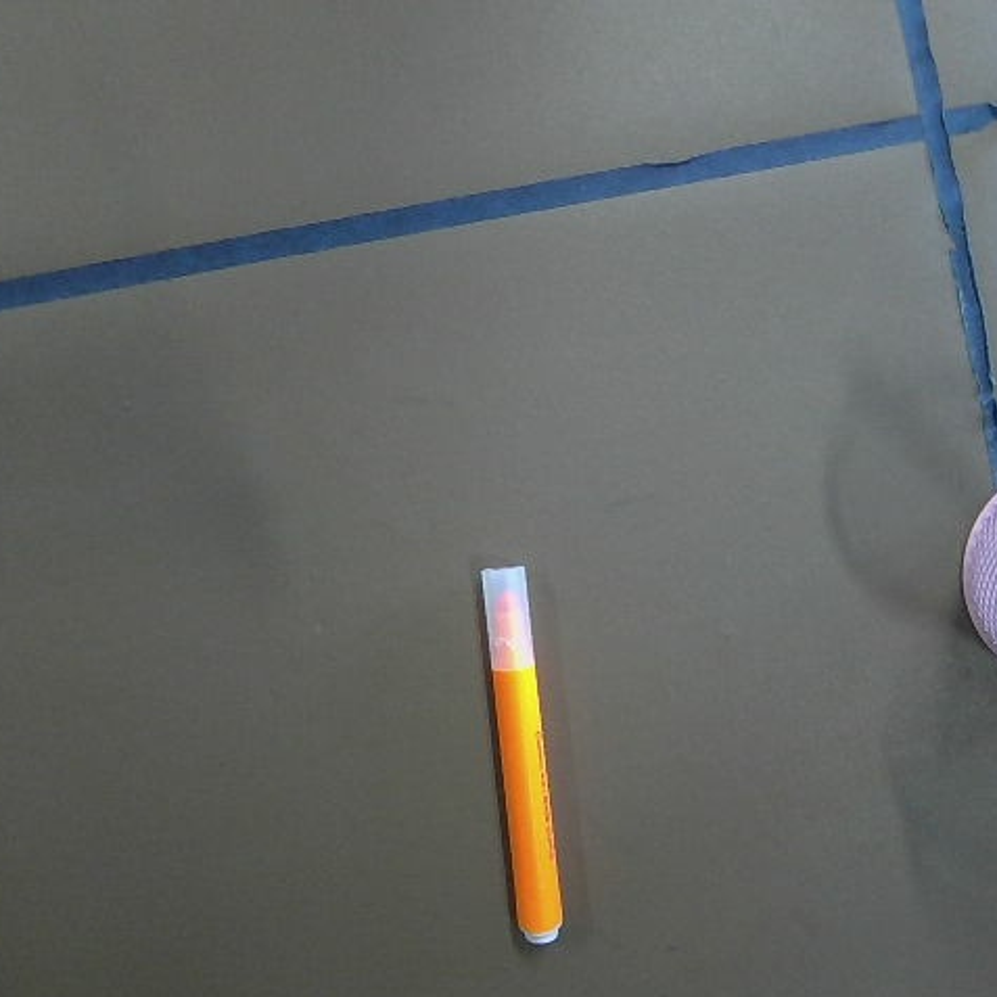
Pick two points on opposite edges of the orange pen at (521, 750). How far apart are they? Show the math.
Actual size ≈ 13.3 cm
Endpoints: (503, 570), (542, 944)
Apparent size = √((542 - 503)² + (944 - 570)²) = 376 px
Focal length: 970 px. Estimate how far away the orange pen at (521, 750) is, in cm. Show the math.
Distance = focal length × actual size / apparent size = 970 × 13.3 / 376 = 34.3 cm
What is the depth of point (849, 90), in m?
0.362
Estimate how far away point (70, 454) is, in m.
0.339
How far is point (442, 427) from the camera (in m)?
0.350
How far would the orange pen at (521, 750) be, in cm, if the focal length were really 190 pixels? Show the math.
Distance = focal length × actual size / apparent size = 190 × 13.3 / 376 = 6.7 cm
